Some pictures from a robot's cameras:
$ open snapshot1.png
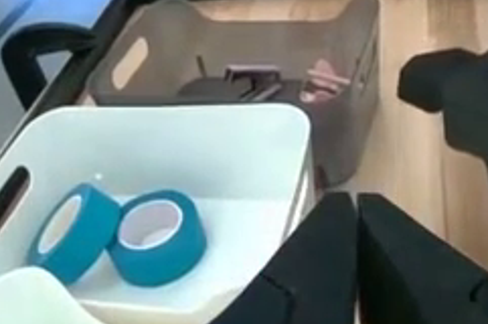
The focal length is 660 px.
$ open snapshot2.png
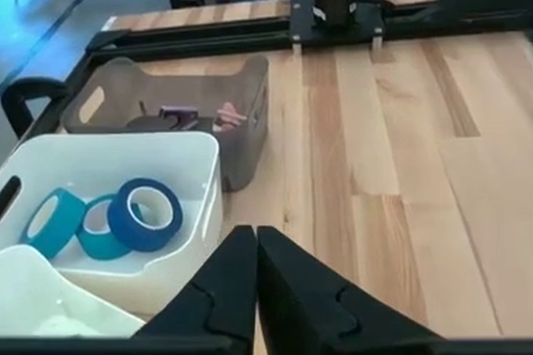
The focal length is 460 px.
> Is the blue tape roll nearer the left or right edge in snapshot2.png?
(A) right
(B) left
B
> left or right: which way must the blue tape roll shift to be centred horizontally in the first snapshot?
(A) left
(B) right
B
